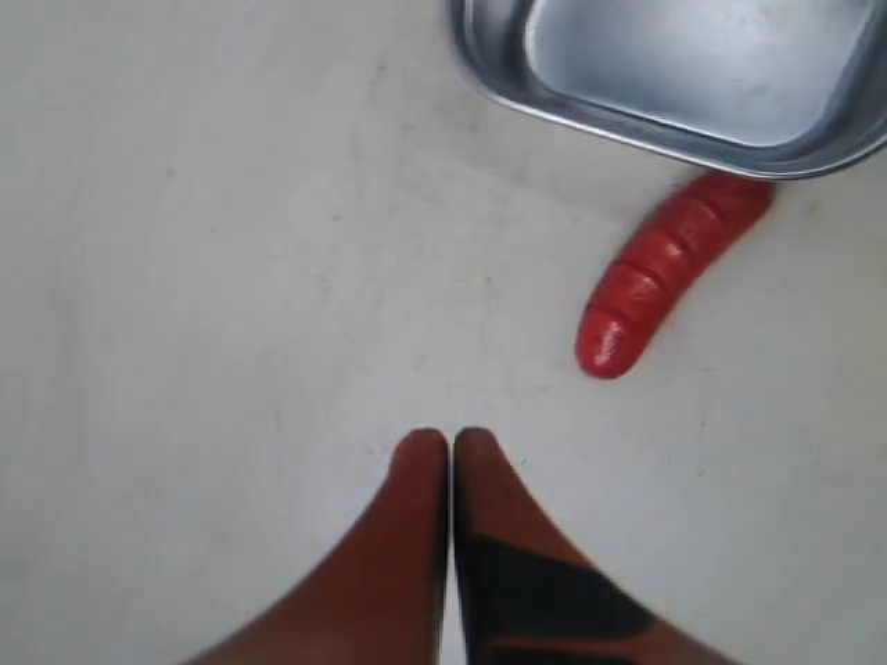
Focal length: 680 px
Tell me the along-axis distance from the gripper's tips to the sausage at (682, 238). 0.129m.
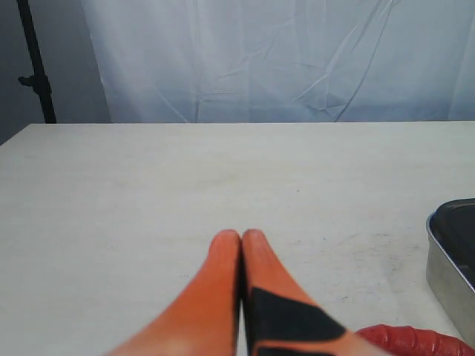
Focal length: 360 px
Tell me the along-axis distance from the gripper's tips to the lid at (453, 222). 0.176m.
